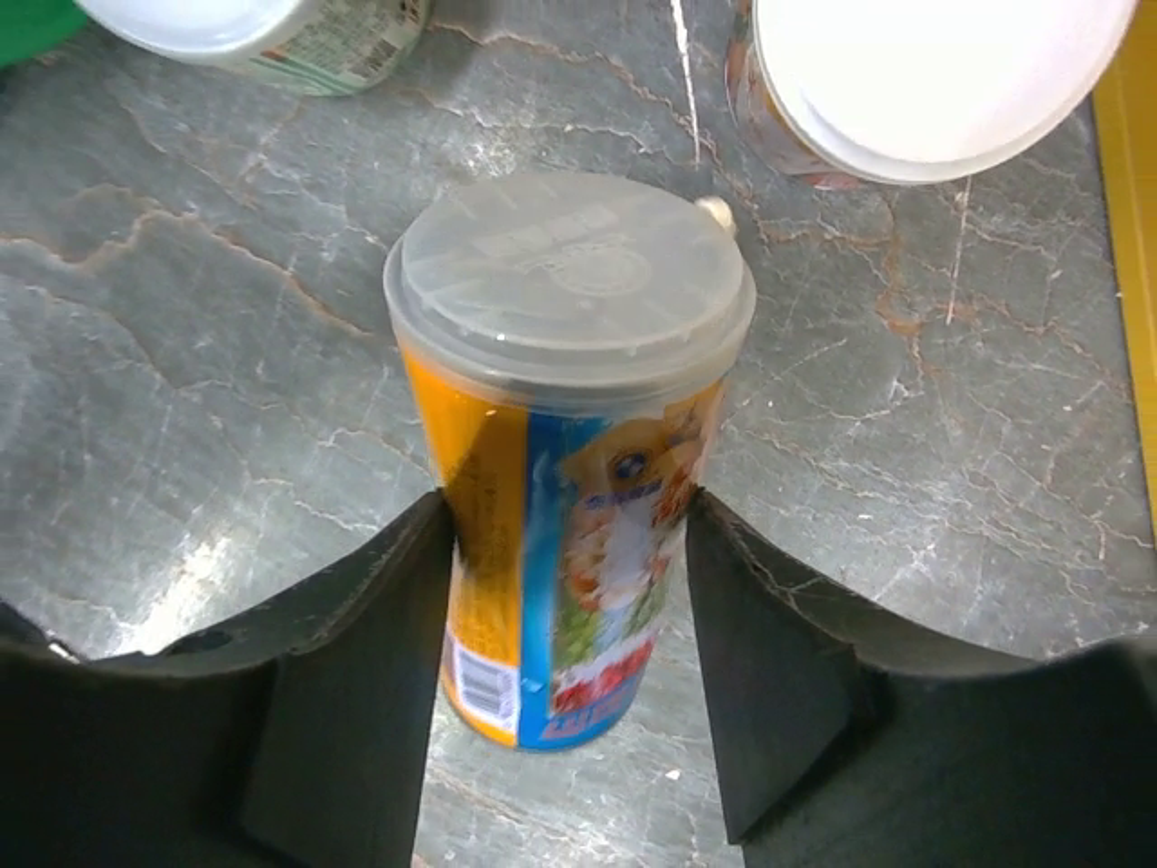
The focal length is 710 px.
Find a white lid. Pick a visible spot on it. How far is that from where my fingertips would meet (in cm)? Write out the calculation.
Where the fingertips would meet: at (569, 516), depth ≈ 14.9 cm
White lid: at (906, 89), depth ≈ 12.9 cm
Ahead = object depth − fingertip depth = 12.9 − 14.9 = -2.0 cm
Right of the fingertips ≈ 6.2 cm
Down from the fingertips ≈ -8.1 cm
Total distance = √(ahead² + right² + down²) = √((-2.0)² + 6.2² + (-8.1)²) = 10.4 cm
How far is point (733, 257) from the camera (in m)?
0.12
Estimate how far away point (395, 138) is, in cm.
21.0
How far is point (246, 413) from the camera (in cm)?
24.0
